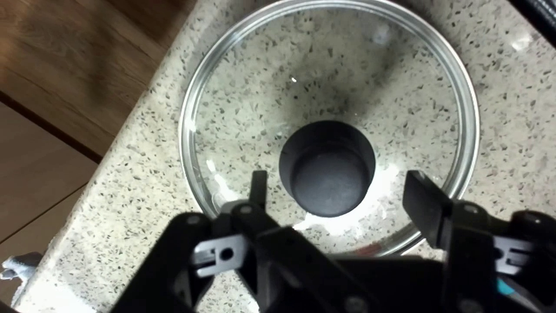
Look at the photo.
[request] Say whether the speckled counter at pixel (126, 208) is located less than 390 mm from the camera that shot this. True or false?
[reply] True.
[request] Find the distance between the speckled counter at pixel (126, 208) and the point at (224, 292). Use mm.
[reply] Approximately 107 mm.
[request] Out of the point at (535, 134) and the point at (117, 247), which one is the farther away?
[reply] The point at (117, 247).
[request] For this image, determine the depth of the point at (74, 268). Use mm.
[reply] Approximately 272 mm.
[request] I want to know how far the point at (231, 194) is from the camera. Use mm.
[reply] Approximately 237 mm.
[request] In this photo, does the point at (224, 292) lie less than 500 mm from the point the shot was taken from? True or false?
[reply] True.
